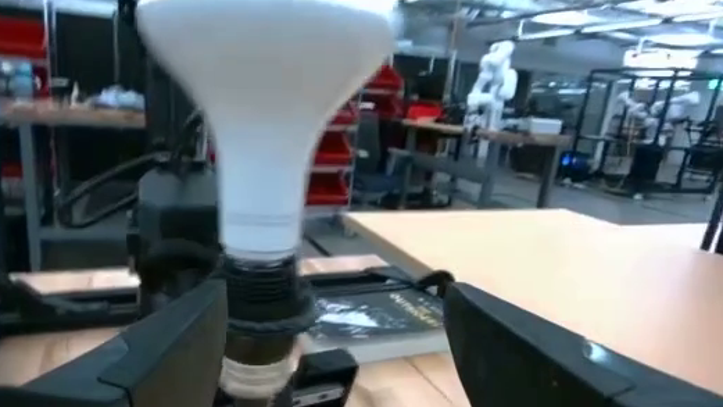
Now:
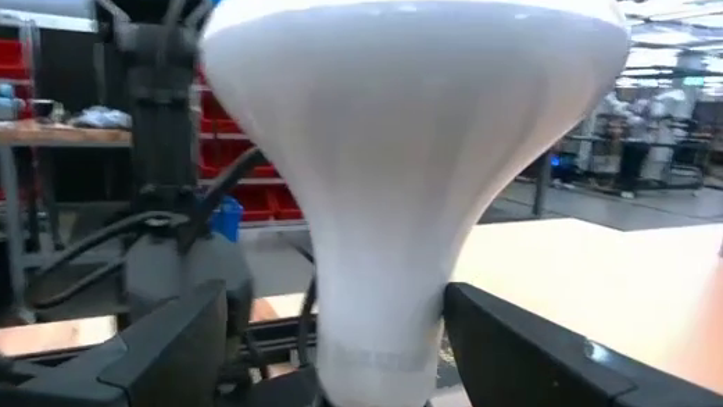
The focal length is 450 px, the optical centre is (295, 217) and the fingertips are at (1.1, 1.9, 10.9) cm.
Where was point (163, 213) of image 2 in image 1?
[169, 152]
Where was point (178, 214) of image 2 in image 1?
[181, 154]
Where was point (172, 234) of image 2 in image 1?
[174, 167]
